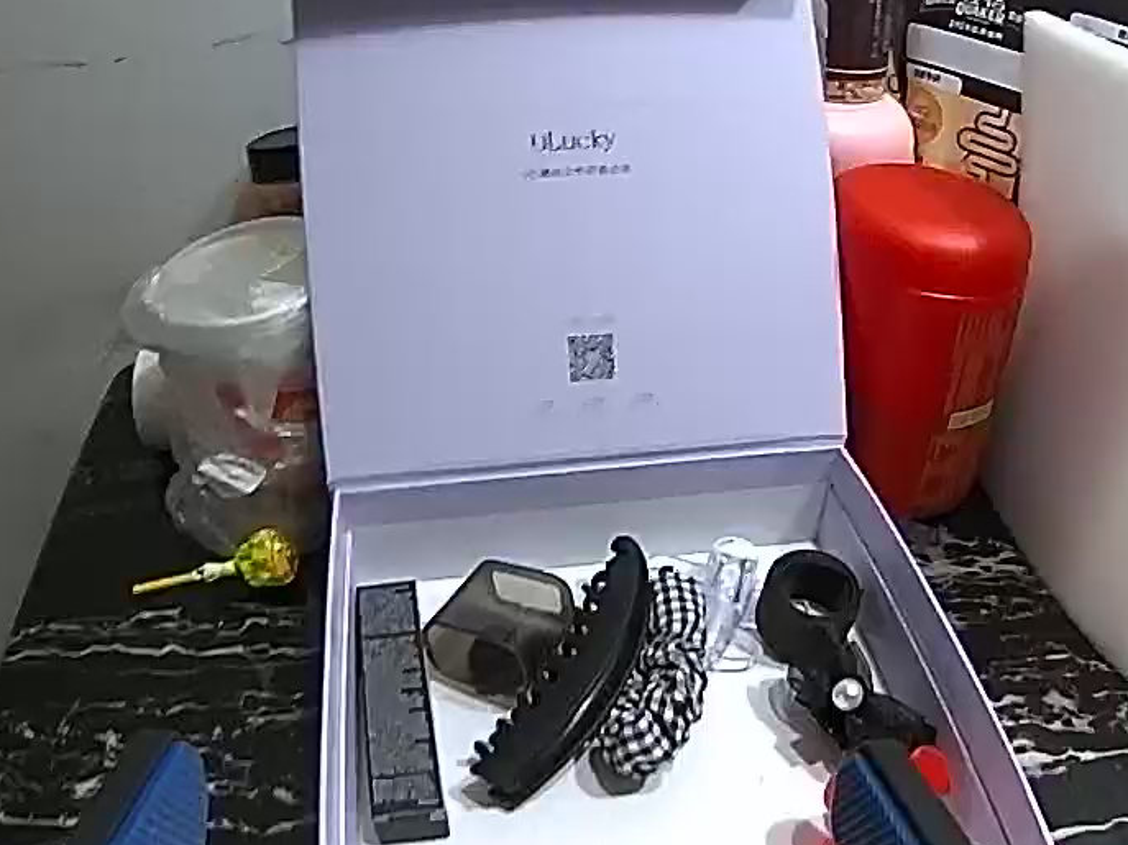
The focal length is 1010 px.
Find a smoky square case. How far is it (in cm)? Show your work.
Pixel: (499, 629)
Endpoints: (451, 686), (542, 570)
Span in the image = sqrt((542 - 451)^2 + (686 - 570)^2) = 147 px
Physical span ≈ 5.8 cm
Depth = focal length * physical span / span in the image = 1010 * 5.8 / 147 = 39.9 cm
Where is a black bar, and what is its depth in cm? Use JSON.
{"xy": [396, 711], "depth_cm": 36.5}
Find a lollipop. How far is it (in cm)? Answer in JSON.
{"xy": [253, 563], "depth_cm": 43.6}
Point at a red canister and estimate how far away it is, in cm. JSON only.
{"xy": [935, 338], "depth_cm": 40.1}
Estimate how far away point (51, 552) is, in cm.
47.5
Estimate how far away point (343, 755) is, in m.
0.336
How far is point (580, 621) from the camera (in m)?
0.388
